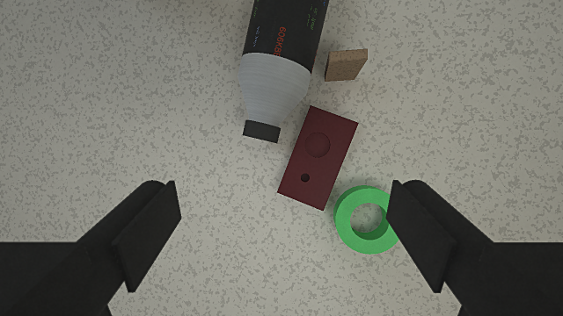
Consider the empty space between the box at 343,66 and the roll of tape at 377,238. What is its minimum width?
9.7 cm

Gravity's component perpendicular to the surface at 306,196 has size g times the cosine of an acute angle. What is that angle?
0 degrees

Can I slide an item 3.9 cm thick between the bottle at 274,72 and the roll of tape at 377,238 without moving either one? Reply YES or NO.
YES

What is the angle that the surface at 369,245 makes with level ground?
0 degrees

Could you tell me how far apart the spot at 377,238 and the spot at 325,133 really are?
10.0 cm

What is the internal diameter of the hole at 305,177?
0.8 cm

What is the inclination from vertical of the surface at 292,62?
57 degrees

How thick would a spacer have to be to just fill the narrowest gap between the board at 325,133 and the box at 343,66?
2.6 cm

